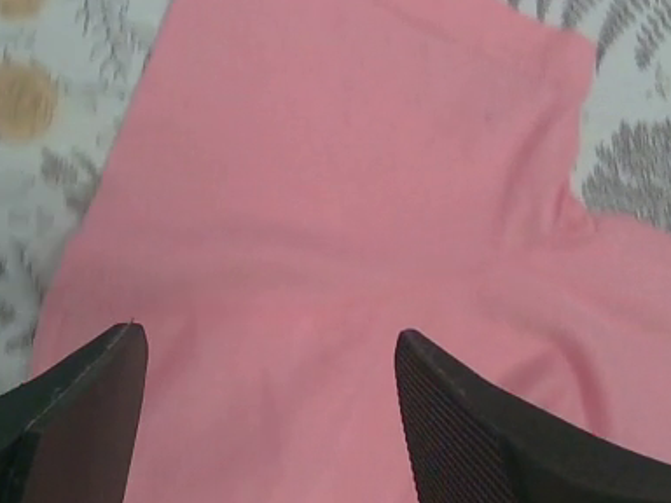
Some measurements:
1. The spot at pixel 343,460 is less than 60 centimetres from camera, true?
[A] No
[B] Yes
B
2. How much farther away does the spot at pixel 615,379 sit than the spot at pixel 441,446?
[A] 36.2 centimetres
[B] 20.5 centimetres
B
3. the depth at the spot at pixel 418,299?
[A] 28.1 centimetres
[B] 12.9 centimetres
A
4. Please report the distance between the lens and the spot at pixel 574,95.
[A] 30.1 centimetres
[B] 134.6 centimetres
[C] 63.6 centimetres
[D] 284.5 centimetres
A
